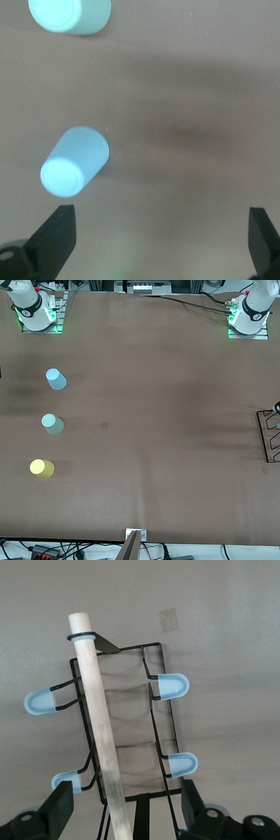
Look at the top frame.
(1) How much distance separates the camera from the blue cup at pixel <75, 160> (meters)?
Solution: 0.375 meters
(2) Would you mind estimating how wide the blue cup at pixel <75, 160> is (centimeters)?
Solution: 6.6 centimeters
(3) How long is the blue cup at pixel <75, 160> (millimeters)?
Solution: 101 millimeters
